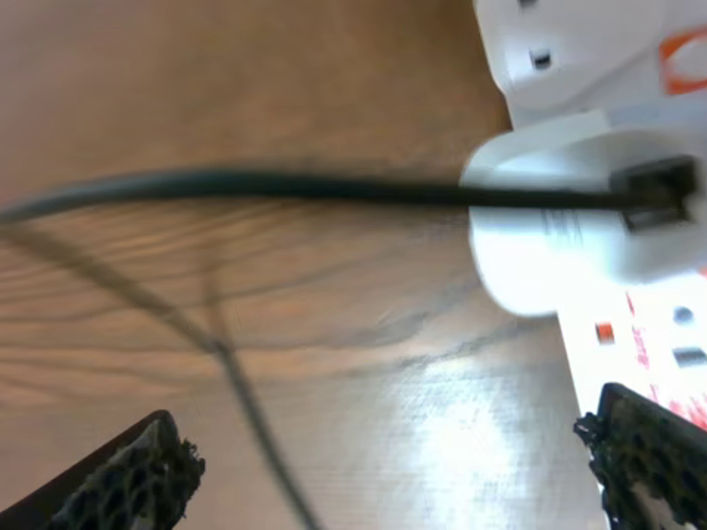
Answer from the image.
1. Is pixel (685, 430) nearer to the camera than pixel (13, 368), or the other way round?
pixel (685, 430)
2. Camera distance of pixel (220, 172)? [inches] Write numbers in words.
nine inches
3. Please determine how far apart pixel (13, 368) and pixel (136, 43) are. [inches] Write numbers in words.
nine inches
